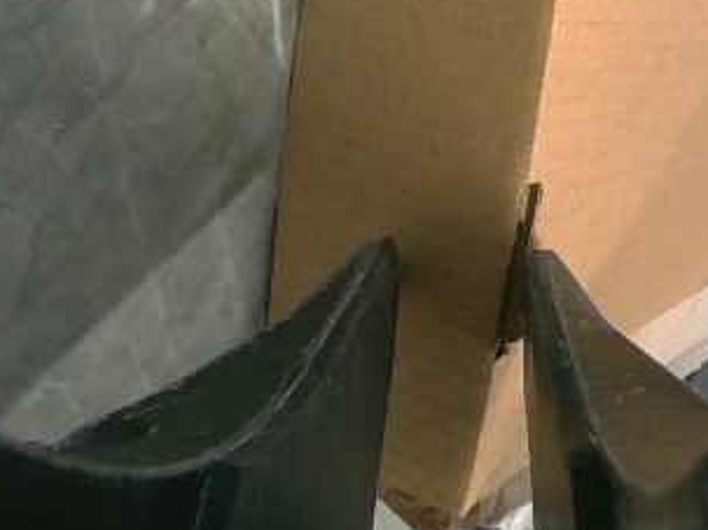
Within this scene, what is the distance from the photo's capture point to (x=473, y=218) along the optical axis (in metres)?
0.14

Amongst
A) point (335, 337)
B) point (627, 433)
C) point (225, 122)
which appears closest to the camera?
point (627, 433)

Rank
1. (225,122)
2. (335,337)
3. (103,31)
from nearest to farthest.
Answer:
1. (335,337)
2. (103,31)
3. (225,122)

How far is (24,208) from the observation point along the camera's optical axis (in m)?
0.14

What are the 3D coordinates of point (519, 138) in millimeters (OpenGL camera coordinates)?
(25, 19, -135)

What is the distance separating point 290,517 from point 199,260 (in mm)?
90

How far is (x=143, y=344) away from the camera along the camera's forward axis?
0.16 metres

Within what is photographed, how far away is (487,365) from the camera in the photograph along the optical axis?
0.15m

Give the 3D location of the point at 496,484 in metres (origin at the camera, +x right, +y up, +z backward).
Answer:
(0.026, -0.039, -0.165)

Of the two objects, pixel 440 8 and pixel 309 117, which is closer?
pixel 440 8

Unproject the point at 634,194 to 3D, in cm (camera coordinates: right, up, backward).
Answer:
(5.4, 1.3, -17.0)

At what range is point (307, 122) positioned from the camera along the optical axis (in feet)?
0.54

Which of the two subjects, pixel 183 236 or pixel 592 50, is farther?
pixel 183 236

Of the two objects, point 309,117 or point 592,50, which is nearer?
point 592,50

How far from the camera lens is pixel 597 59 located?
0.460 ft

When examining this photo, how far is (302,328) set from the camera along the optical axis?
108 millimetres

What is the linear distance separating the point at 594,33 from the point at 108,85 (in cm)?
7.4

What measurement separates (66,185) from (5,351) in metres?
0.03

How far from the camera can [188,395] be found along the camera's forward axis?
0.09 meters

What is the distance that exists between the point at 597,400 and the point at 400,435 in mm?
84

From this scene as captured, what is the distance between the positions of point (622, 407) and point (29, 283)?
9.4 centimetres

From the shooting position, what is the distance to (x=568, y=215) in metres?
0.15

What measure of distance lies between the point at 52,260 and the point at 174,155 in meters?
0.03
